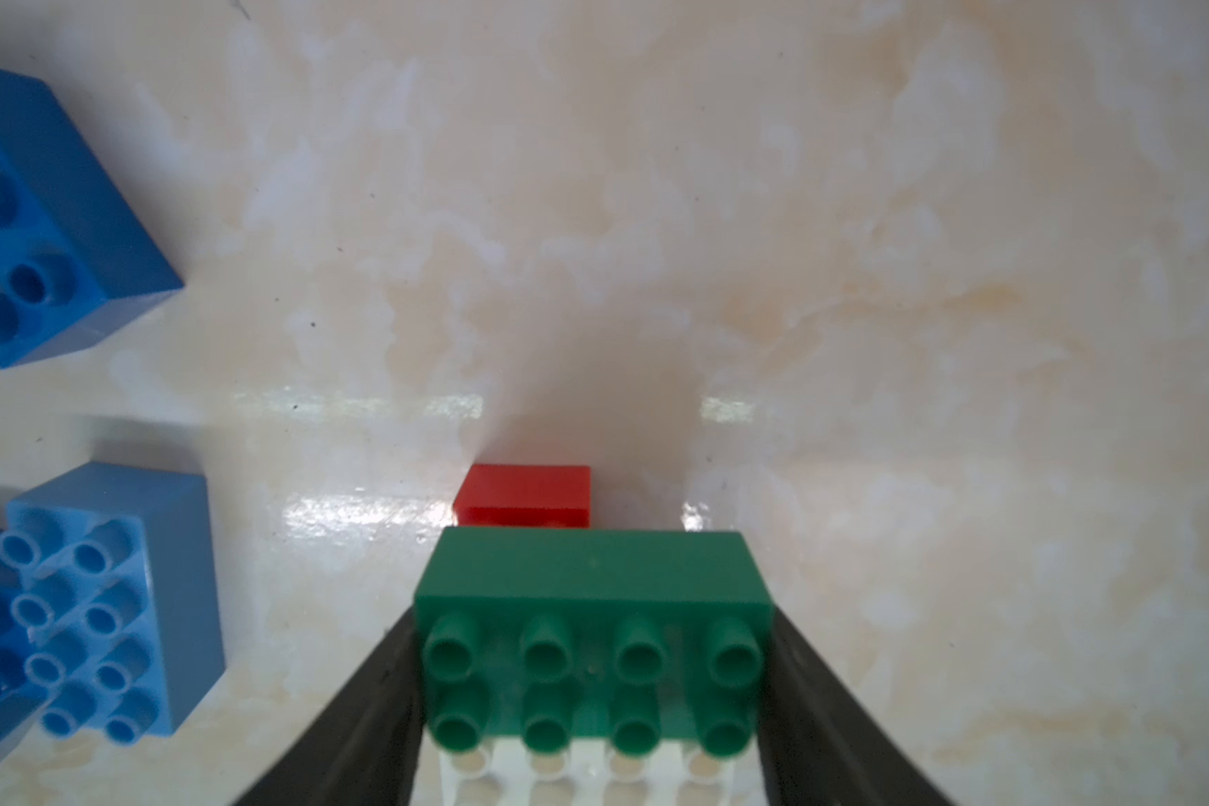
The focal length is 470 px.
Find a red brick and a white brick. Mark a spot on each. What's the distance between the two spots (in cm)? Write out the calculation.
Red brick: at (521, 495), depth ≈ 11.0 cm
White brick: at (586, 773), depth ≈ 8.9 cm
Offset in the image plane ≈ 4.7 cm
Depth offset = 11.0 − 8.9 = 2.1 cm
Straight-line distance = √(offset in the image plane² + depth offset²) = √(4.7² + 2.1²) = 5.1 cm
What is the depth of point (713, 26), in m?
0.100
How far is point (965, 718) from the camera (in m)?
0.147
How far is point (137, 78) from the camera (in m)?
0.103
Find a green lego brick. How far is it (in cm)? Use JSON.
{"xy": [591, 623], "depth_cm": 7.9}
